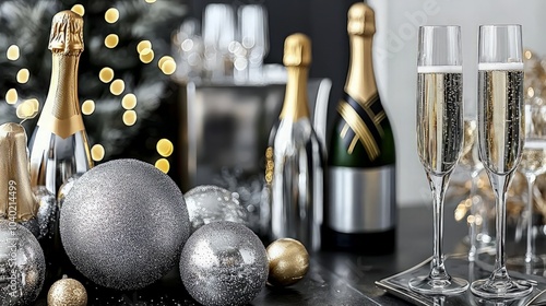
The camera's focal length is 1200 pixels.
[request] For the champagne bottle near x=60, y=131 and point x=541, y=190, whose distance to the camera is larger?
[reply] point x=541, y=190
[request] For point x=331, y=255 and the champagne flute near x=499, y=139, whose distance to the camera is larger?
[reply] point x=331, y=255
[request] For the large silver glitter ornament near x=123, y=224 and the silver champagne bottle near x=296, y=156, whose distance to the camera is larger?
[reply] the silver champagne bottle
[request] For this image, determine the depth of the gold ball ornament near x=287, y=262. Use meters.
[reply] 1.243 m
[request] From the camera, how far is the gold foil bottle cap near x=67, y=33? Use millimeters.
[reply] 1239 mm
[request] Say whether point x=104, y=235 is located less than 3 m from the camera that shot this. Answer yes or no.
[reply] yes
